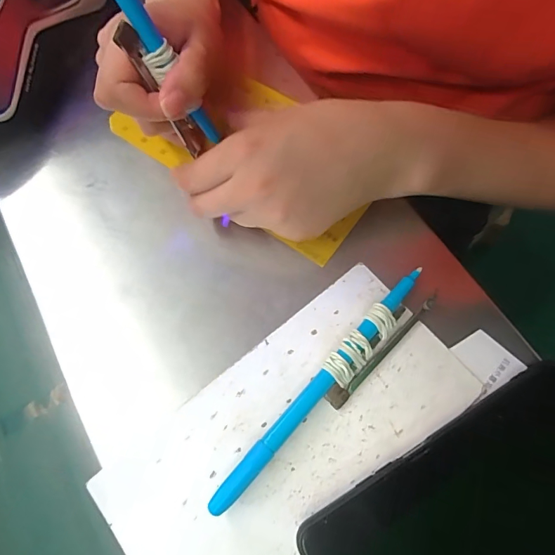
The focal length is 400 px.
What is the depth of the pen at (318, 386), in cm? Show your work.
Edge pixels: (421, 269), (212, 516)
Actual span parallel to the image plane ≈ 17.4 cm
Span in pixels = √((421 - 212)² + (516 - 269)²) = 324 px
Distance = focal length · actual span / span in pixels = 400 · 17.4 / 324 = 21.5 cm
